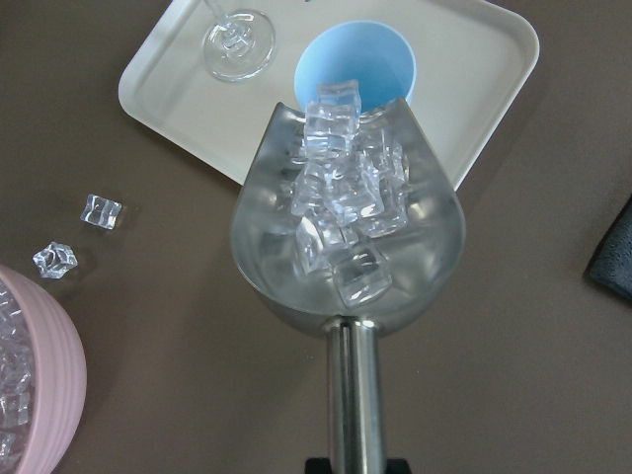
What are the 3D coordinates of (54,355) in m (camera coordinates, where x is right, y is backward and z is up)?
(-0.169, -0.294, -0.077)

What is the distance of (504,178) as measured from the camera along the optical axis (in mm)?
333

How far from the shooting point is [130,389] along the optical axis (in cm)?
36.4

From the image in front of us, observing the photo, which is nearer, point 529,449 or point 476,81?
point 529,449

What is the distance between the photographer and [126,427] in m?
0.358

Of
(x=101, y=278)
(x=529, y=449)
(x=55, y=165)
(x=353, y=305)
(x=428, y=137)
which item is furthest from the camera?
(x=55, y=165)

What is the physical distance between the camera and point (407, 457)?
1.018 feet

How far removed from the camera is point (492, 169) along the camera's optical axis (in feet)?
1.103

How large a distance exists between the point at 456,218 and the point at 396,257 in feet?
0.086

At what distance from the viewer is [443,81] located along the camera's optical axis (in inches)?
14.05

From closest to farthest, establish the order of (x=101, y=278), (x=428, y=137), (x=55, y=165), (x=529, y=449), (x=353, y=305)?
(x=353, y=305) → (x=529, y=449) → (x=428, y=137) → (x=101, y=278) → (x=55, y=165)

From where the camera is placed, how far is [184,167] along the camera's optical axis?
39.4 centimetres

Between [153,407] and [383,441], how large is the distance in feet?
0.953

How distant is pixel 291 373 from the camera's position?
339 millimetres

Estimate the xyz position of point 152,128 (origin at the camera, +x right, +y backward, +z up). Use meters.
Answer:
(-0.143, -0.397, 0.093)

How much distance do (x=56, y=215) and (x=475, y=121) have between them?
1.206 feet

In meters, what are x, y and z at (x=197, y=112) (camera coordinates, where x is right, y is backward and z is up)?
(-0.105, -0.401, 0.108)

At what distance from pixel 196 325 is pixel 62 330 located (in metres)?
0.093

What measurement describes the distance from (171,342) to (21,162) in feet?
0.777

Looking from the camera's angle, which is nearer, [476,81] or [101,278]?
[476,81]

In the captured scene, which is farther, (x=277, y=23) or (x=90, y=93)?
(x=90, y=93)

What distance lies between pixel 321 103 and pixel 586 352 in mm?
248

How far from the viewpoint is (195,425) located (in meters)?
0.347
